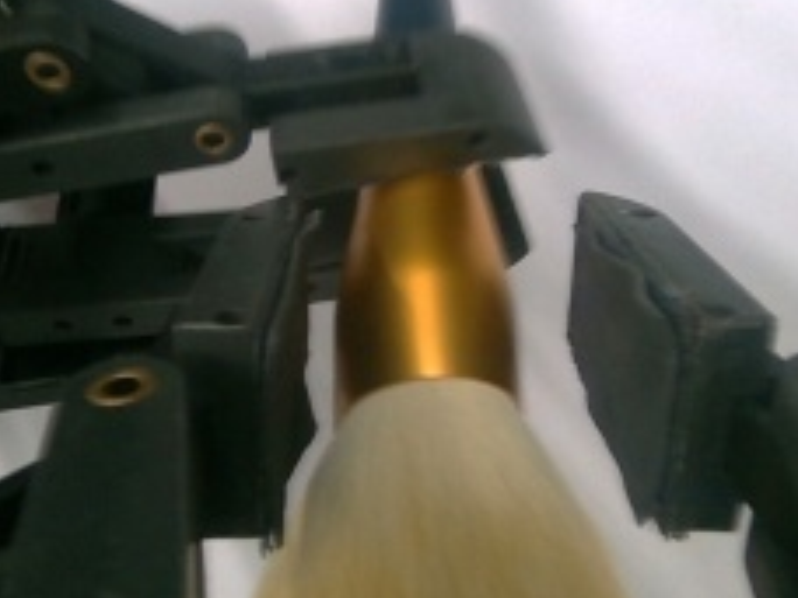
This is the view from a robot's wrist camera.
Input: Planning a pinch grasp on the gold ferrule: how wide is it in millimetres? Answer in a sentence.
Output: To fit around the gold ferrule, the fingers should spread 20 millimeters.
Input: Give the 3D distance separating the brush at (442, 529) and the gold ferrule at (421, 302). Give it in millimetres. Answer in a sentence.
Output: As the crow flies, the brush at (442, 529) to the gold ferrule at (421, 302) is 25 millimeters.
Input: Say the depth of the brush. Give it in millimetres. Answer in a sentence.
Output: The distance from the camera to the brush is 69 millimeters.
